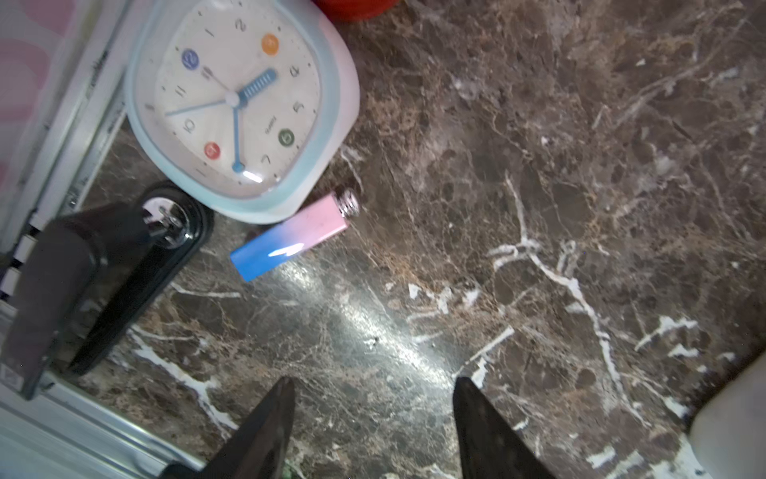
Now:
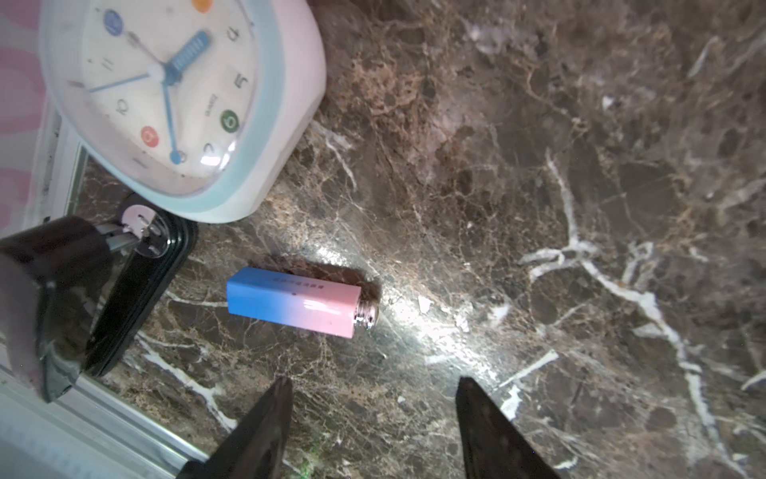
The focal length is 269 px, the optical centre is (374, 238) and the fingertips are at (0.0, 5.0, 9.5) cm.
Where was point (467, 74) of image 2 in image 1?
[452, 112]
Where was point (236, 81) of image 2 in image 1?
[294, 106]
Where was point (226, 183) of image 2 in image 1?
[279, 189]
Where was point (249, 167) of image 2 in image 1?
[302, 176]
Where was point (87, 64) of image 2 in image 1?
[160, 91]
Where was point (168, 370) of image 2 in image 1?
[160, 365]
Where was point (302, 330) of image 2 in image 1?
[305, 317]
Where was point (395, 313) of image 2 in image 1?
[389, 299]
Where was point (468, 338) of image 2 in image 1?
[447, 319]
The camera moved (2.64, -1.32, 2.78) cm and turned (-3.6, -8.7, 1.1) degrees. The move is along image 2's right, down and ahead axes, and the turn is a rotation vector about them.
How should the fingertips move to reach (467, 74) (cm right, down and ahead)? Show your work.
Match in image 1: (452, 112)
Lens distortion: small
With the camera's turn undone = (452, 112) rotated by (3.6, 8.7, -1.1) degrees = (499, 80)
Disparity in x = 499 - 467 = 32 px
Pixels from centre = 499 - 374 = 125 px
Depth = (focal length × move right - pixels from centre × move ahead) / disparity = (269 × 2.64 - 125 × 2.78) / 32 = (710.16 - 347.5) / 32 = 362.66 / 32 = 11.3 cm
Right of the camera ≈ 3.9 cm
Down from the camera ≈ -6.5 cm
Offset = (right, down, depth) - fingertips = (3.9, -6.5, 11.3) - (0.0, 5.0, 9.5) = (3.9, -11.5, 1.8) cm
Is that point where the fingertips would close? no
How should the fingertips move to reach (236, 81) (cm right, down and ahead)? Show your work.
Match in image 1: (294, 106)
Lens distortion: small
With the camera's turn undone = (294, 106) rotated by (3.6, 8.7, -1.1) degrees = (332, 90)
Disparity in x = 332 - 236 = 96 px
Pixels from centre = 332 - 374 = -42 px
Depth = (focal length × move right - pixels from centre × move ahead) / disparity = (269 × 2.64 - (-42) × 2.78) / 96 = (710.16 - (-116.76)) / 96 = 826.92 / 96 = 8.6 cm
Right of the camera ≈ -4.4 cm
Down from the camera ≈ -4.7 cm
Offset = (right, down, depth) - fingertips = (-4.4, -4.7, 8.6) - (0.0, 5.0, 9.5) = (-4.4, -9.7, -0.9) cm
Is that point where the fingertips would close? no
